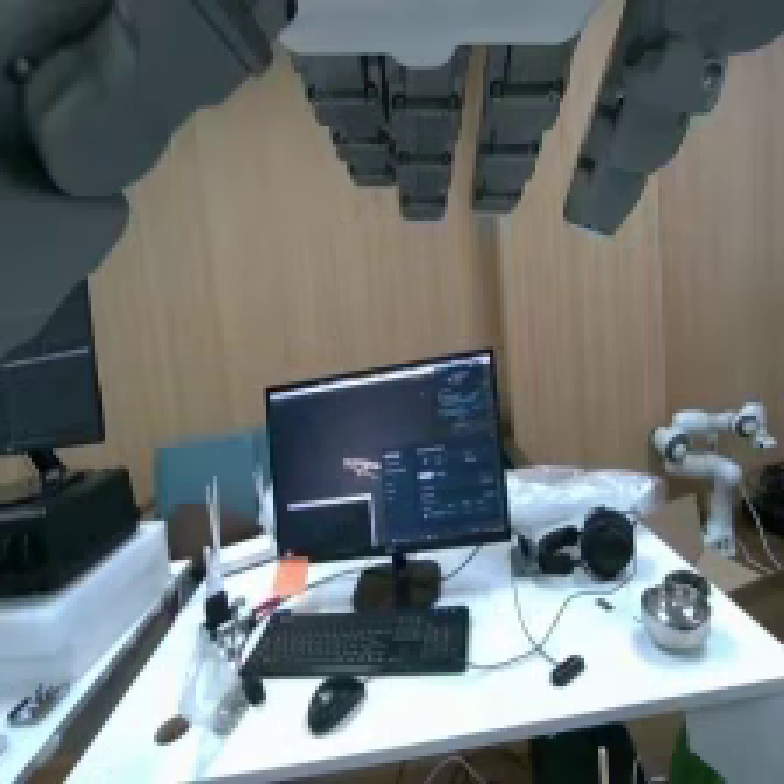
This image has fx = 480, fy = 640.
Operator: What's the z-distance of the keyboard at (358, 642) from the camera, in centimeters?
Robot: 96.5 cm
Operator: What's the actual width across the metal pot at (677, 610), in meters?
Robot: 0.108 m
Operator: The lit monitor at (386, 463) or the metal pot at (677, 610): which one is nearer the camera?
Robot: the metal pot
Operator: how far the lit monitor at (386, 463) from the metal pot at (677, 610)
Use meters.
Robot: 0.608 m
